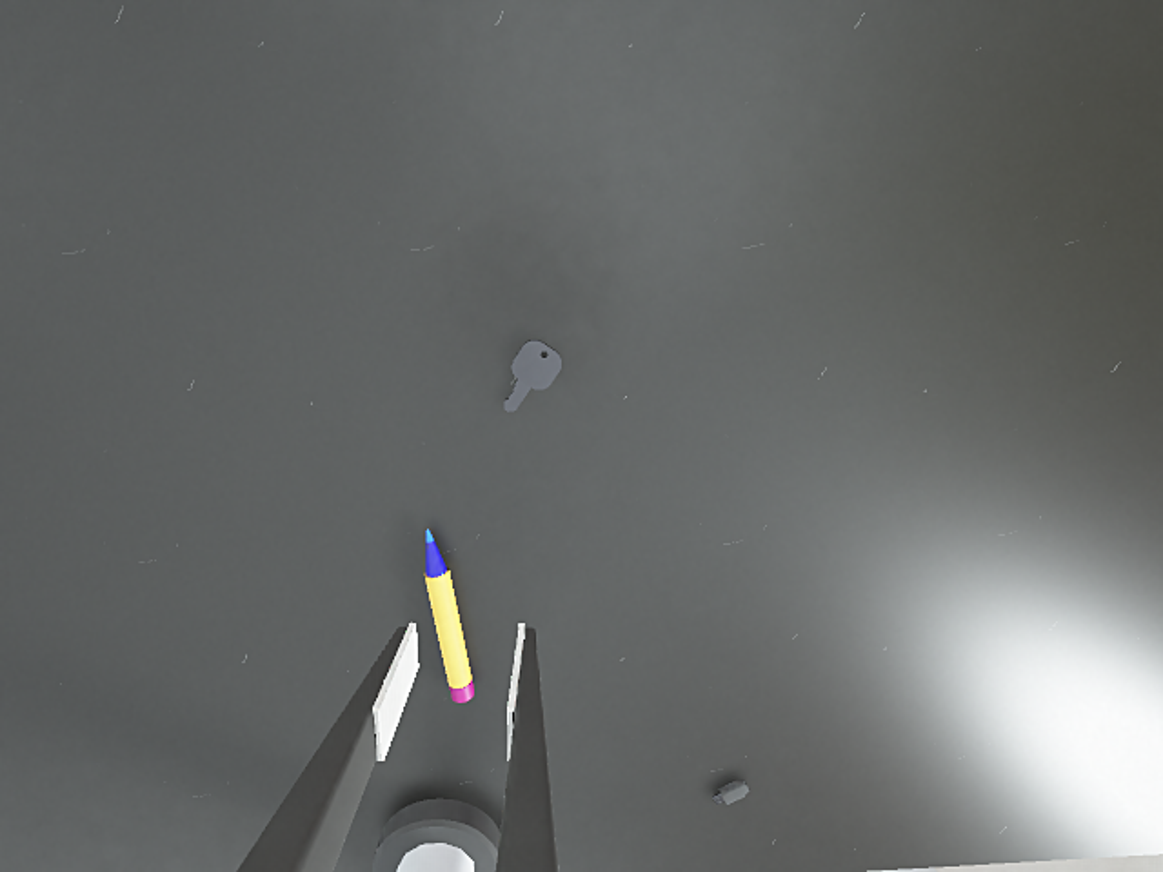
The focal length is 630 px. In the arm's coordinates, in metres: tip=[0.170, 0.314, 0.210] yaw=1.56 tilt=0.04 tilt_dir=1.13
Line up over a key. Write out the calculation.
Key: at (533, 371)
Spot straight below the gripper: (518, 381)
Gap right in the image ≈ 0.008 m
Gap up in the image ≈ 0.006 m
Image right, in the arm's axes = (cos(yaw), sin(yaw)) = (cos(1.56), sin(1.56)) = (0.011, 1.000)
Image up, in the arm's axes = (-sin(yaw), cos(yaw)) = (-1.000, 0.011)
Move = gap right × image right + gap up × image up = 0.008 × (0.011, 1.000) + 0.006 × (-1.000, 0.011) = (-0.006, 0.008) m
Goal = tip + move = (0.170, 0.314) + (-0.006, 0.008) = (0.164, 0.322) m
Length of the move = √((-0.006)² + 0.008²) = 0.010 m
Lined up already (within 0.02 m)? 0.010 < 0.02, so yes
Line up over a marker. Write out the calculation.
Marker: at (447, 624)
Spot straight below the gripper: (518, 381)
Gap right in the image ≈ -0.045 m
Gap up in the image ≈ -0.151 m
Image right, in the arm's axes = (cos(yaw), sin(yaw)) = (cos(1.56), sin(1.56)) = (0.011, 1.000)
Image up, in the arm's axes = (-sin(yaw), cos(yaw)) = (-1.000, 0.011)
Move = gap right × image right + gap up × image up = -0.045 × (0.011, 1.000) + (-0.151) × (-1.000, 0.011) = (0.151, -0.047) m
Goal = tip + move = (0.170, 0.314) + (0.151, -0.047) = (0.321, 0.267) m
Length of the move = √(0.151² + (-0.047)²) = 0.158 m
Lined up already (within 0.02 m)? 0.158 ≥ 0.02, so no
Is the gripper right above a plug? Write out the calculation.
Plug: at (731, 792)
Spot straight below the gripper: (518, 381)
Gap right in the image ≈ 0.149 m
Gap up in the image ≈ -0.300 m
Image right, in the arm's axes = (cos(yaw), sin(yaw)) = (cos(1.56), sin(1.56)) = (0.011, 1.000)
Image up, in the arm's axes = (-sin(yaw), cos(yaw)) = (-1.000, 0.011)
Move = gap right × image right + gap up × image up = 0.149 × (0.011, 1.000) + (-0.300) × (-1.000, 0.011) = (0.302, 0.146) m
Goal = tip + move = (0.170, 0.314) + (0.302, 0.146) = (0.472, 0.460) m
Length of the move = √(0.302² + 0.146²) = 0.335 m
Lined up (within 0.02 m)? 0.335 ≥ 0.02, so no
